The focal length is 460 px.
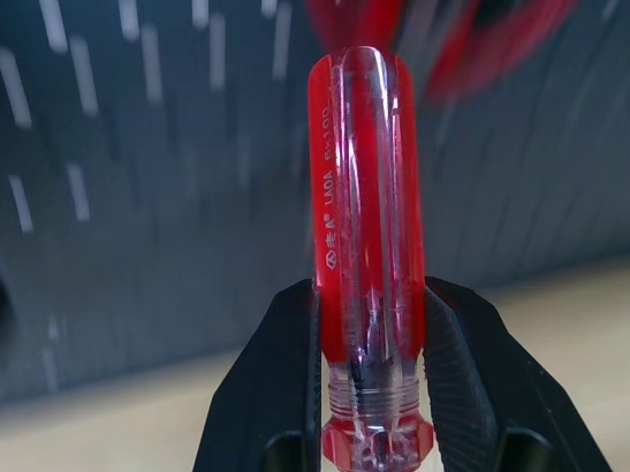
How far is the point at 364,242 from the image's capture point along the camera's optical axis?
0.296ft

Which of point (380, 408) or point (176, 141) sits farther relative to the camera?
point (176, 141)

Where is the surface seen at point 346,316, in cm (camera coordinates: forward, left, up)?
(9.1, -0.6, -1.6)

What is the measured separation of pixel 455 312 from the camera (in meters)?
0.080

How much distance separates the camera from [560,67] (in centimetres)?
18.4

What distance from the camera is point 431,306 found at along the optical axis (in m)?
0.090

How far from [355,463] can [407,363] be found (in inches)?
0.94

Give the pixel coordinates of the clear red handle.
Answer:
(366, 237)

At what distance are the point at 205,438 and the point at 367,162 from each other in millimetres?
58

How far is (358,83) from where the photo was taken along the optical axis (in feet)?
0.306

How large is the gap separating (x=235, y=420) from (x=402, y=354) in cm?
4.1

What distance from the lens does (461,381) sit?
0.230ft

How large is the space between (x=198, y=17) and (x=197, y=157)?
0.057 meters

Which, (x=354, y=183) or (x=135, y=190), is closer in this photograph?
(x=354, y=183)

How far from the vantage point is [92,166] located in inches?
7.16

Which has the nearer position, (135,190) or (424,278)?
(424,278)

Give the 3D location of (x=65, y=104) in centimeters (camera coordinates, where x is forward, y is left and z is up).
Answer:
(16.1, 8.7, 4.6)

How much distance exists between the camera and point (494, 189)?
0.232 meters
